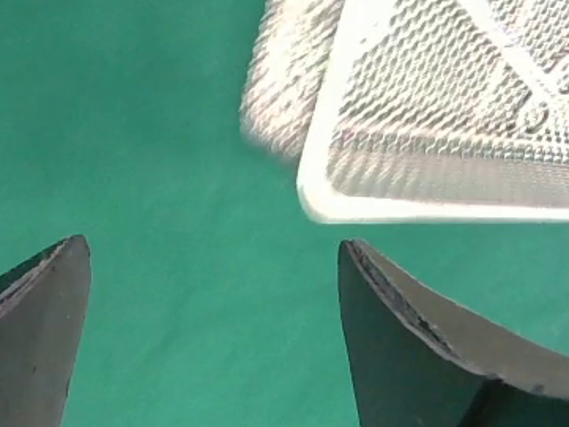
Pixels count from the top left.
Q1. what depth is pixel (461, 169) at
Options: 9 cm | 18 cm | 36 cm | 70 cm
A1. 36 cm

Q2. I need to know which is nearer the camera, pixel (62, 355) or pixel (416, 40).
Options: pixel (62, 355) | pixel (416, 40)
A2. pixel (62, 355)

Q3. Answer this for the image: pixel (267, 257) closer to the camera than pixel (328, 194)?
Options: No | Yes
A3. No

Q4. How far off is pixel (549, 156) from whoever took this picture?
Options: 84 cm | 43 cm | 165 cm
A4. 43 cm

Q5. Depth estimate for pixel (215, 325), please.
Options: 20 cm | 11 cm | 36 cm | 65 cm
A5. 36 cm

